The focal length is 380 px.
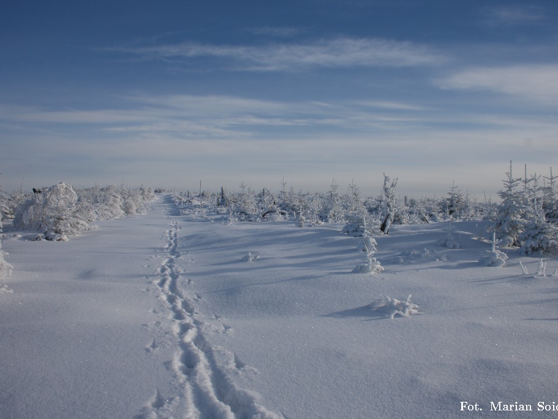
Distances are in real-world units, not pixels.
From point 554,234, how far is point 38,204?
64.5 feet

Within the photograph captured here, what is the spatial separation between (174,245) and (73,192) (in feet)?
20.7

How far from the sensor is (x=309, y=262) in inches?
444

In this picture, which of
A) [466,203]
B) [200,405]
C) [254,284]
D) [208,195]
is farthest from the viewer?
[208,195]

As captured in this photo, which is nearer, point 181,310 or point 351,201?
point 181,310

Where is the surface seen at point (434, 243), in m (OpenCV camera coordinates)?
(5.19, 1.13, 12.79)

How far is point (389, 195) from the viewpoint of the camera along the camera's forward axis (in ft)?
53.0

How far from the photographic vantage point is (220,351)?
492 centimetres

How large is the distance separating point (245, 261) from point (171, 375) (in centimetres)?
749

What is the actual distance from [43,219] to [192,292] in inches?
480

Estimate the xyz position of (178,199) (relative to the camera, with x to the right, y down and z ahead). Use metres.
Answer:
(-17.07, -1.76, 65.46)

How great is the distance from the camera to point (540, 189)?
13149 mm

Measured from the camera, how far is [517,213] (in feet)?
40.7

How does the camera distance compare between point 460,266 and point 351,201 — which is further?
point 351,201

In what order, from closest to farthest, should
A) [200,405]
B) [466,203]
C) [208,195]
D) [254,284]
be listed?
[200,405]
[254,284]
[466,203]
[208,195]

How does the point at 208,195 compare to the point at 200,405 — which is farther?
the point at 208,195

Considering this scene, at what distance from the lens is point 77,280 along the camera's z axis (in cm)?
874

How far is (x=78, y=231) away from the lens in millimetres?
17643

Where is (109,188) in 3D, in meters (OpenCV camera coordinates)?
(-18.37, -2.31, 41.79)

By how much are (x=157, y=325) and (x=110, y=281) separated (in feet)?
12.3

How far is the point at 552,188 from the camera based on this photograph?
1406cm

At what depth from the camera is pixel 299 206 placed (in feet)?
112

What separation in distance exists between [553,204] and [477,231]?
2986 millimetres
